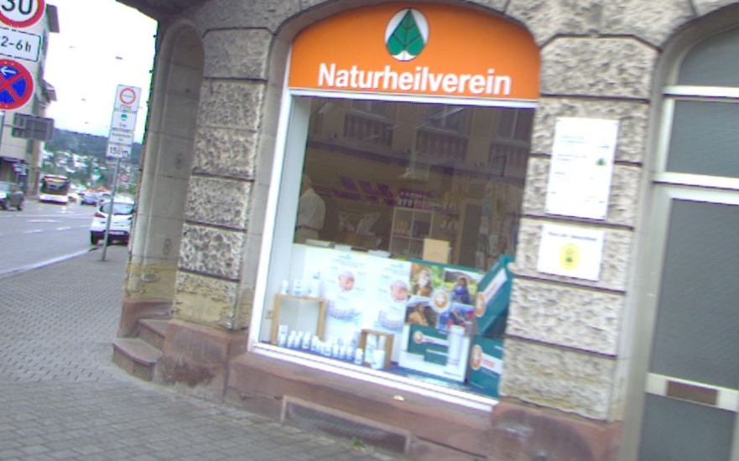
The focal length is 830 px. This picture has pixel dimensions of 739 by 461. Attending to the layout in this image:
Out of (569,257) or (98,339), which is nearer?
(569,257)

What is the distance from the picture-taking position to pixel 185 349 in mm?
6900

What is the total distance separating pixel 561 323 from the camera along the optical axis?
16.8 ft

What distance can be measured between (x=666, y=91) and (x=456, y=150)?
33.9ft

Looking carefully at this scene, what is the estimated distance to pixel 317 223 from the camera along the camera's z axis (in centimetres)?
1045

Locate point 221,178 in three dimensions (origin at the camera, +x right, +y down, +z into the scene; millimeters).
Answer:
(-1163, -401, 6878)

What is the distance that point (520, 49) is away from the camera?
5639mm

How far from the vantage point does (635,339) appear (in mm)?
5118

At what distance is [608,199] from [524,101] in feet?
3.32

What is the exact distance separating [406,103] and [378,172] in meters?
15.3

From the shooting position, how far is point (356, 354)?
670 centimetres

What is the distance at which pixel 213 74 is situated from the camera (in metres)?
6.98

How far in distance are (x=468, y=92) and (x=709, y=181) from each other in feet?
5.97

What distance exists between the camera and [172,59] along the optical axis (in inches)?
321

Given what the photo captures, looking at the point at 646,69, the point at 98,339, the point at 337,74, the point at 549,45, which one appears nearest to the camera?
the point at 646,69

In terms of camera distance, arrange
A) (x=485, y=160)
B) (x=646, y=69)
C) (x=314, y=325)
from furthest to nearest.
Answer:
(x=485, y=160) > (x=314, y=325) > (x=646, y=69)

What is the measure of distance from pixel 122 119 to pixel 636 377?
704 inches

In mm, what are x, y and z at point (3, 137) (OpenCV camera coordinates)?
(-33292, -8191, 81383)

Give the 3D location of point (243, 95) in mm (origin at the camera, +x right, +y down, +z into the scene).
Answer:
(-979, -1036, 6780)

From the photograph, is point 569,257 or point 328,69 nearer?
point 569,257

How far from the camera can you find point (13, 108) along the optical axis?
10.3m

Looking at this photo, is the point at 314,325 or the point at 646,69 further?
the point at 314,325

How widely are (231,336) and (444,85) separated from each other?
2.57 m
